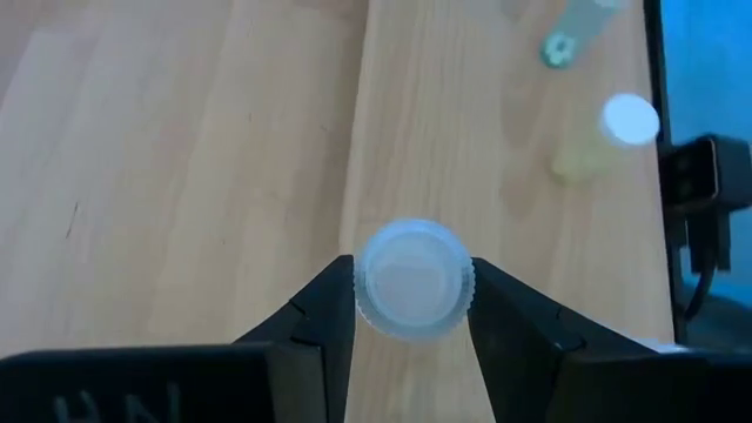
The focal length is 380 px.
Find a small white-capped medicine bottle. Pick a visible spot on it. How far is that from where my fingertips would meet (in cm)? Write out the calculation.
Where the fingertips would meet: pixel (414, 281), depth ≈ 11.0 cm
Small white-capped medicine bottle: pixel (414, 280), depth ≈ 9.9 cm
Forward = object depth − fingertip depth = 9.9 − 11.0 = -1.1 cm
Right of the fingertips ≈ -0.1 cm
Down from the fingertips ≈ -0.2 cm
Total distance = √(forward² + right² + down²) = √((-1.1)² + (-0.1)² + (-0.2)²) = 1.1 cm
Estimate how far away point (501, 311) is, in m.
0.080
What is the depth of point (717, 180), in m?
0.232
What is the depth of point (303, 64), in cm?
29.5
